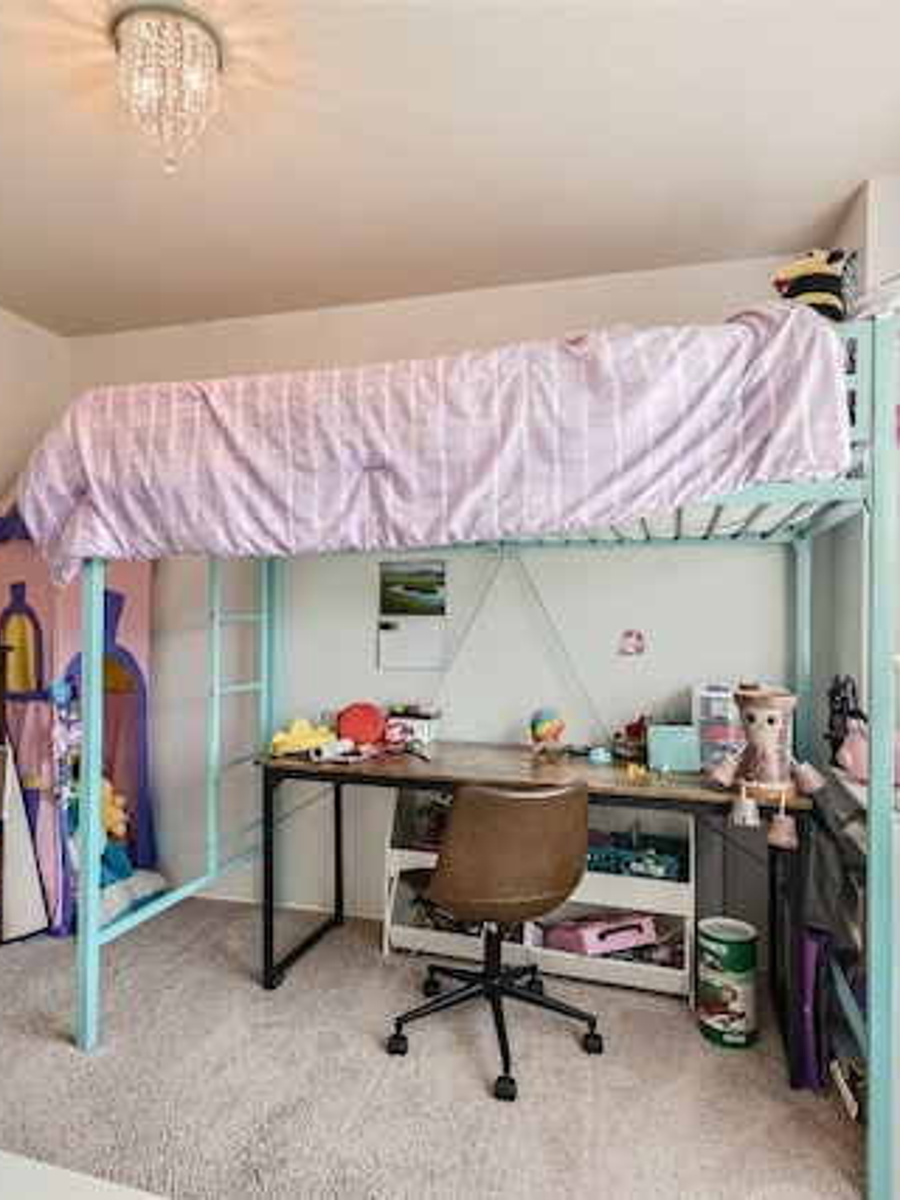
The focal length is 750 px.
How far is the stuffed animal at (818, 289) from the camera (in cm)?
180.5
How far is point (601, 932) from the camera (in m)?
2.625
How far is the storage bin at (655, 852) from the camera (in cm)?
263.7
